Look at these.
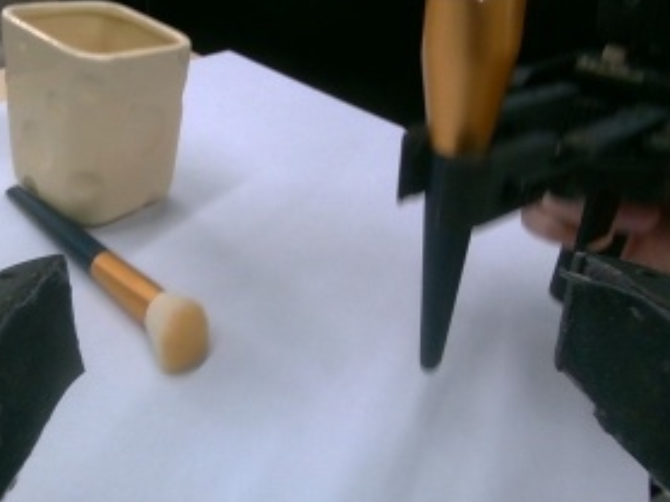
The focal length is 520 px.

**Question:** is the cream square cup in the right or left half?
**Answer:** left

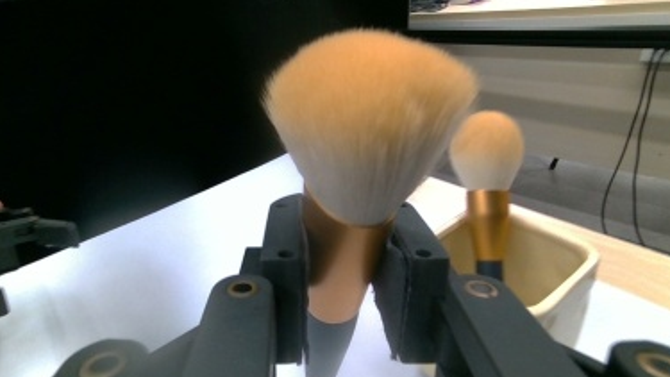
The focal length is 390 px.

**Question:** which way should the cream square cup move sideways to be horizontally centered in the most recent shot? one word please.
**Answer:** left

